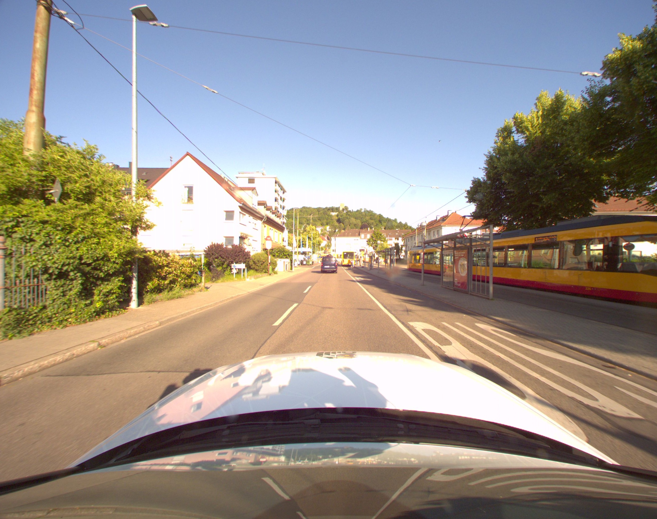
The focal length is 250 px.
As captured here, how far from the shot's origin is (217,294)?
35.5ft

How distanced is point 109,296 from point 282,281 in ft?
39.8

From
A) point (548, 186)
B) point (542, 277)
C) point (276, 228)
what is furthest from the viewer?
point (276, 228)

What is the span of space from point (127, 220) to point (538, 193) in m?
25.0

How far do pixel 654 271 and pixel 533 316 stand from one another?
5.73 m

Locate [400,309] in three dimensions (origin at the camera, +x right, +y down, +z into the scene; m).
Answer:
(2.16, 1.60, 7.83)

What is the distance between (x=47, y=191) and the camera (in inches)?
227

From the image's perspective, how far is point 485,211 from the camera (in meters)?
22.3

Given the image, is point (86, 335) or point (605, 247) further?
point (605, 247)

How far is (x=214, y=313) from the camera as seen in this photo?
7518mm

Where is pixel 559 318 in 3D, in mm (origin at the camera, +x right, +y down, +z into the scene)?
(5632, 1483, 6110)

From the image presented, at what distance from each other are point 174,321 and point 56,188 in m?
3.86

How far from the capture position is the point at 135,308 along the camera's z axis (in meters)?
7.25

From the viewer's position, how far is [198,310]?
7819mm

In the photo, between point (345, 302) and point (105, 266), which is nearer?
point (105, 266)

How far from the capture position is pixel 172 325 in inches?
242

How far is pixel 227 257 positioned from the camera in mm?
18436

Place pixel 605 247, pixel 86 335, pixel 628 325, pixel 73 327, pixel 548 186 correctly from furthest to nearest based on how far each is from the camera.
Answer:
pixel 548 186
pixel 605 247
pixel 628 325
pixel 73 327
pixel 86 335

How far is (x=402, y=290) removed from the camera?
13.0 meters

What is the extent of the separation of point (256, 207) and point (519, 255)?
28822mm

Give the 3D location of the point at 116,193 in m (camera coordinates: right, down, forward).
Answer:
(-5.87, -1.71, 6.65)

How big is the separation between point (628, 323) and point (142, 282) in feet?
45.1

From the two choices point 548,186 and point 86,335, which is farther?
point 548,186
